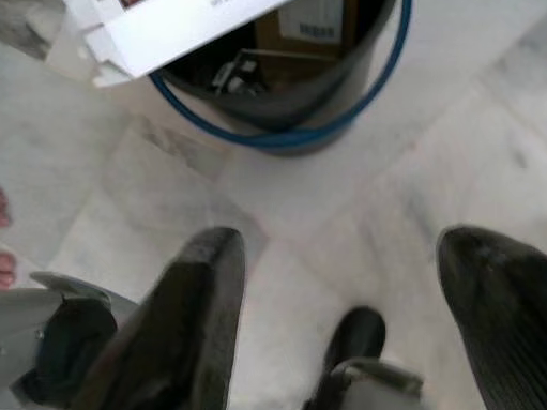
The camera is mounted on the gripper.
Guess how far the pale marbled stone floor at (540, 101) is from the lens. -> The pale marbled stone floor at (540, 101) is at a depth of 24.7 inches.
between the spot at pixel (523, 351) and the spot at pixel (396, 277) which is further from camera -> Of the spot at pixel (523, 351) and the spot at pixel (396, 277), the one with the larger depth is the spot at pixel (396, 277).
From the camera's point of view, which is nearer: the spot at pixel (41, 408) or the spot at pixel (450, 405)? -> Measured from the camera, the closer of the spot at pixel (41, 408) and the spot at pixel (450, 405) is the spot at pixel (41, 408).
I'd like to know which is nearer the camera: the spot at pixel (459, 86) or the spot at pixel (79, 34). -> From the camera's viewpoint, the closer of the spot at pixel (459, 86) and the spot at pixel (79, 34) is the spot at pixel (79, 34).
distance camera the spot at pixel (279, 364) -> Seen from the camera, the spot at pixel (279, 364) lies at a depth of 25.4 inches.
